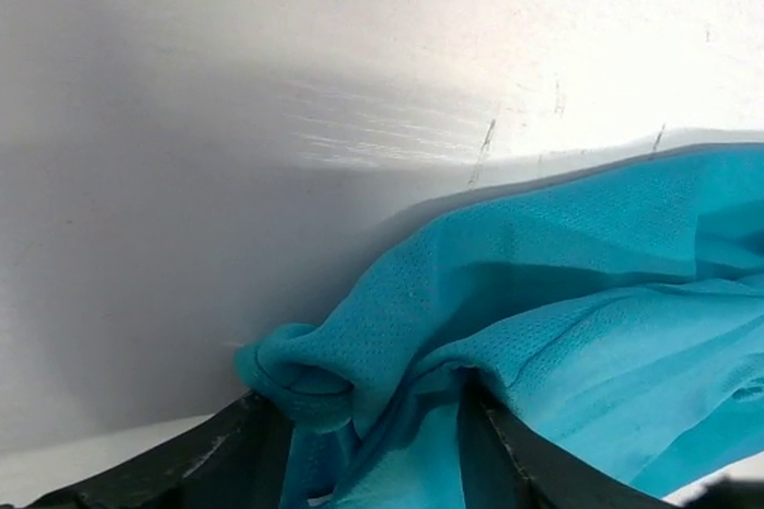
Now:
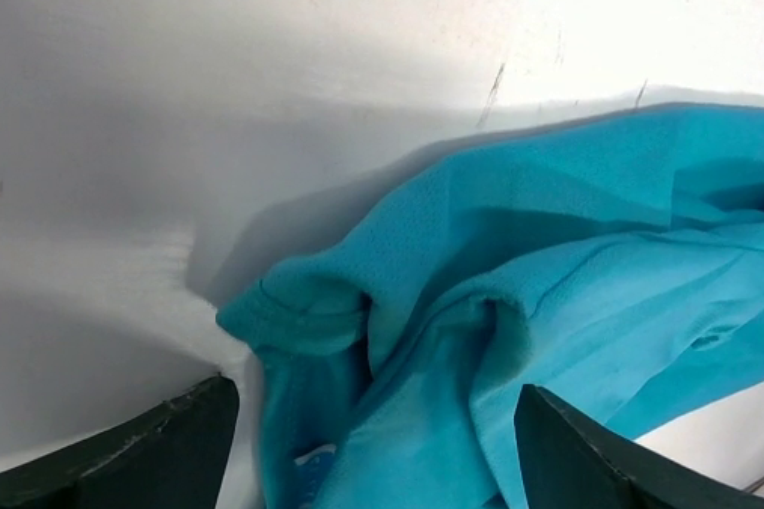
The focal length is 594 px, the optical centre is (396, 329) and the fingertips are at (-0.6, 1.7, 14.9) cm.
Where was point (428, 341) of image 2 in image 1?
[407, 409]
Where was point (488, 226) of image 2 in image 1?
[487, 281]
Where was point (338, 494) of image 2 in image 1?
out of view
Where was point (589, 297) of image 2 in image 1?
[588, 358]
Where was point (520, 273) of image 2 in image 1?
[498, 339]
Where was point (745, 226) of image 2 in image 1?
out of view
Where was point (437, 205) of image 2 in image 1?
[421, 272]
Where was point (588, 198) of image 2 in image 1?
[596, 250]
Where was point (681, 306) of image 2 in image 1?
[710, 361]
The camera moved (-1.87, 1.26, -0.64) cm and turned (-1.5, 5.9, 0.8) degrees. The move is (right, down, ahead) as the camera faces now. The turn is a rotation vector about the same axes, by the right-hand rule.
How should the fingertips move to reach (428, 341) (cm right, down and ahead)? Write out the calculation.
In image 1: (407, 409)
Lens distortion: small
Corrected for the turn = (407, 409) rotated by (1.5, -5.9, -0.8) degrees = (347, 394)
Shift in x = 347 - 428 = -81 px
Pixels from centre = 347 - 396 = -49 px
Depth = (focal length · move right - pixels from centre · move ahead) / shift = (594 · (-1.87) - (-49) · (-0.64)) / (-81) = (-1110.78 - 31.36) / (-81) = -1142.14 / (-81) = 14.1 cm
Right of the camera = (x - centre x) · depth / focal length = (428 - 396) · 14.1 / 594 = 0.8 cm
Down from the camera = (y - centre y) · depth / focal length = (341 - 329) · 14.1 / 594 = 0.3 cm
From the fingertips = (right, down, depth) - fingertips = (0.8, 0.3, 14.1) - (-0.6, 1.7, 14.9) = (1.4, -1.4, -0.8) cm
If I closed now, would that point be between the fingertips? maybe
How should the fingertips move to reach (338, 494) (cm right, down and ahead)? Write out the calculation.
In image 1: out of view, so can't triangulate
Depth by eye ≈ 16.4 cm
Right of the camera = (x - centre x) · depth / focal length = (338 - 396) · 16.4 / 594 = -1.6 cm
Down from the camera = (y - centre y) · depth / focal length = (494 - 329) · 16.4 / 594 = 4.6 cm
From the fingertips = (right, down, depth) - fingertips = (-1.6, 4.6, 16.4) - (-0.6, 1.7, 14.9) = (-1.0, 2.9, 1.5) cm
If I closed now, would that point be between the fingertips? no
